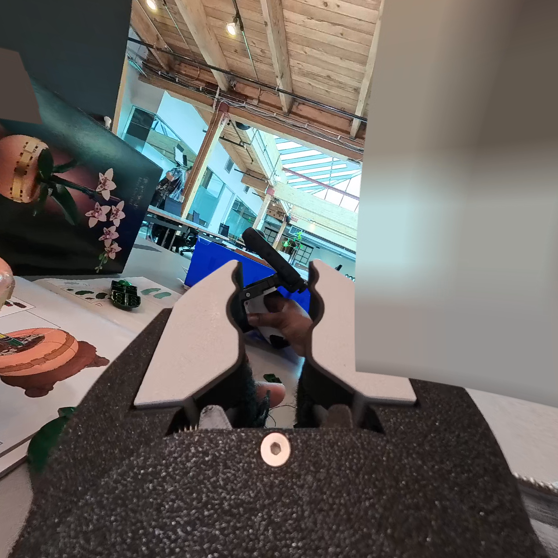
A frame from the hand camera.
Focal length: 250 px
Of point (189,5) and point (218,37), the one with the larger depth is point (218,37).
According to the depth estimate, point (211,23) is 353 cm from the camera.
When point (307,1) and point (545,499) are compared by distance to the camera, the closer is point (545,499).
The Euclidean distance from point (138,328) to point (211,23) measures 501 cm.
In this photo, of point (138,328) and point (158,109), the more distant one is point (158,109).
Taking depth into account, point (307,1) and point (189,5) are 156 cm apart.
